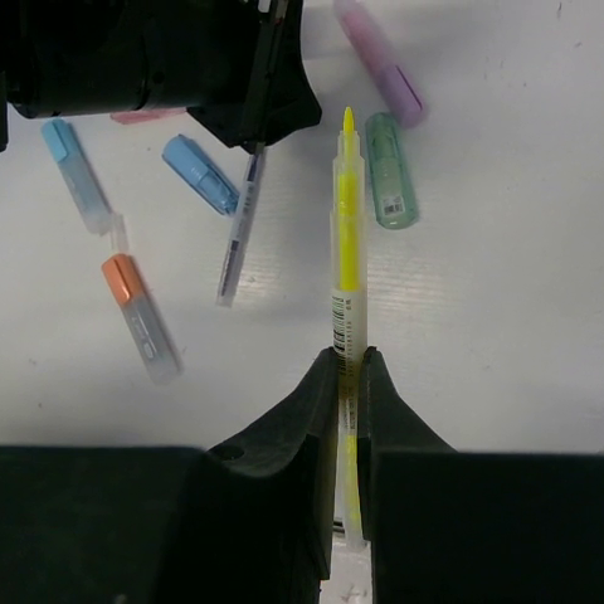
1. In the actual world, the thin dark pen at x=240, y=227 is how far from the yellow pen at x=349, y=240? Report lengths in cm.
27.8 centimetres
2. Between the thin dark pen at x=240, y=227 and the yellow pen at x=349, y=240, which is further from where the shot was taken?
the thin dark pen
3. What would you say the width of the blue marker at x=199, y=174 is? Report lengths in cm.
2.7 centimetres
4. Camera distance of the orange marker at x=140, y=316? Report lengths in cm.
40.7 centimetres
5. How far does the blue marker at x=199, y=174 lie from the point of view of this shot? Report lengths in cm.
39.5 centimetres
